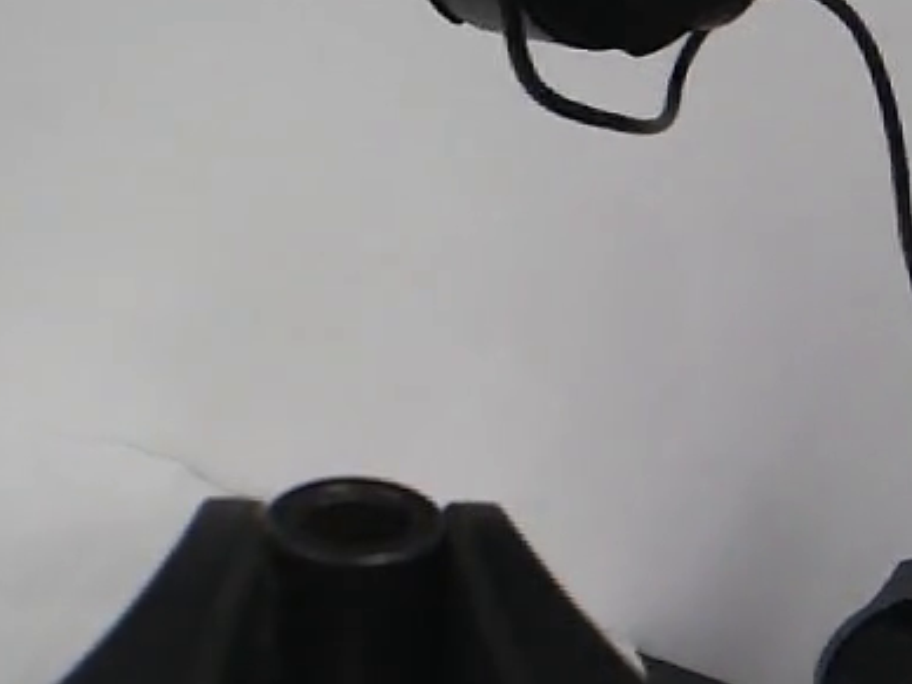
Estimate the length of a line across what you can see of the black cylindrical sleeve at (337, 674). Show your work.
Physical size: about 1.5 cm
Opposite edges: (268, 673), (435, 676)
Apparent size = sqrt((435 - 268)^2 + (676 - 673)^2) = 167 px
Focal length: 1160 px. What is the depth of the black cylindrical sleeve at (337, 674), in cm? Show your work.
Distance = focal length * physical size / apparent size = 1160 * 1.5 / 167 = 10.4 cm
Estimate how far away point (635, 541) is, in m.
0.729
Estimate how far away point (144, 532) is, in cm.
67.6
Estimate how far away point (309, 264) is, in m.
0.725
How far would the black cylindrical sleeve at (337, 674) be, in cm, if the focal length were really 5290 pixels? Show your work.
Distance = focal length * physical size / apparent size = 5290 * 1.5 / 167 = 47.5 cm
